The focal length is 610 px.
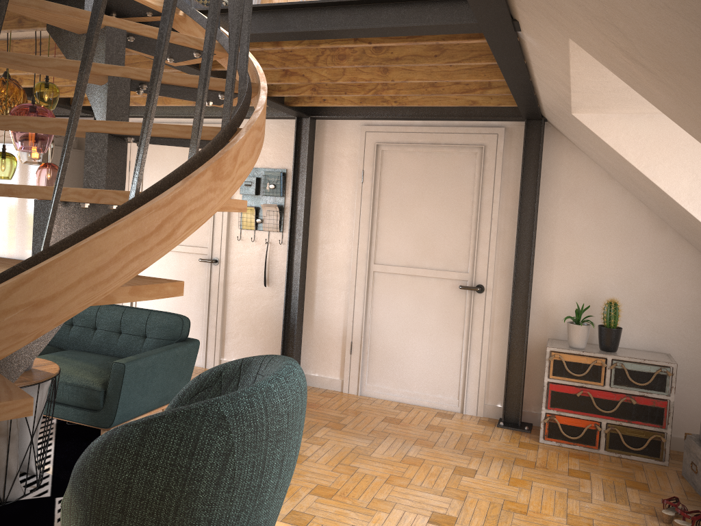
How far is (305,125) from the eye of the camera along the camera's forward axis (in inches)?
208

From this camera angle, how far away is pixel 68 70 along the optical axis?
7.03ft

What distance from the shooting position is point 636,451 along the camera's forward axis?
13.5ft

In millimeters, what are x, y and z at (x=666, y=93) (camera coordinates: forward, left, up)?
(1758, -915, 416)

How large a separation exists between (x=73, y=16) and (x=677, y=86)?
2070 mm

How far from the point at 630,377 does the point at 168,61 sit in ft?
11.6

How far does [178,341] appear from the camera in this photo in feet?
13.7

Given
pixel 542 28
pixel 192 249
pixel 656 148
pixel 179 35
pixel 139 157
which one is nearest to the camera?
pixel 139 157

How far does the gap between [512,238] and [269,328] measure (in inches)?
90.6

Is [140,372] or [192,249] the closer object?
[140,372]

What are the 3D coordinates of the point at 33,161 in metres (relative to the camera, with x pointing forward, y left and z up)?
(3.39, 1.77, 0.42)

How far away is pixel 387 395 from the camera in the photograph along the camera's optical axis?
16.8 feet

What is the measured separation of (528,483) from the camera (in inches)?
144

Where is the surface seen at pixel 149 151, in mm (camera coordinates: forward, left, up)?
(5949, 1971, 845)

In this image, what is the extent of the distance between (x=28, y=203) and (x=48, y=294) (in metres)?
5.11

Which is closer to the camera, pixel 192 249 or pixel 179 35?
pixel 179 35

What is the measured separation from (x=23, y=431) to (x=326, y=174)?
303 centimetres

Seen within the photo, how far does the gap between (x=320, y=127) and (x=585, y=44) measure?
139 inches

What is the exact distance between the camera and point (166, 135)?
6.42ft

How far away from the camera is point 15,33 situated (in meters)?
3.67

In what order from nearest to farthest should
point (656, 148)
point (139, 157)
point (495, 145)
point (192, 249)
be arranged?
point (139, 157) < point (656, 148) < point (495, 145) < point (192, 249)

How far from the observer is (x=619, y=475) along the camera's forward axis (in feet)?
12.7

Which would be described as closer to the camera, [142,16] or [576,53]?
[576,53]
